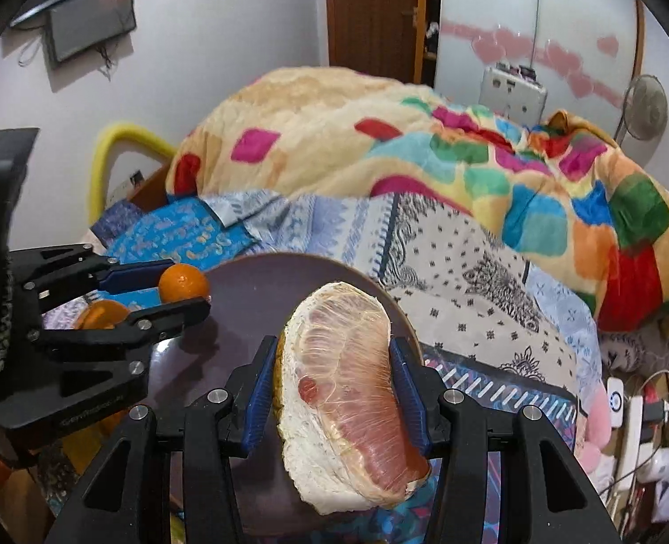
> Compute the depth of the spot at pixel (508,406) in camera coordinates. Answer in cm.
Around 14.3 cm.
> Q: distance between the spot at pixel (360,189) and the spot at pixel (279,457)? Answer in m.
About 0.314 m.
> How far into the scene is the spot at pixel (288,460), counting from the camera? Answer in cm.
7.7 cm.
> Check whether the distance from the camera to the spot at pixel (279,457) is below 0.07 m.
No
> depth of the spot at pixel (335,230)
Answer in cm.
Maybe 34.7 cm.
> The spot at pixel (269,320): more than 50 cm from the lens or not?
No
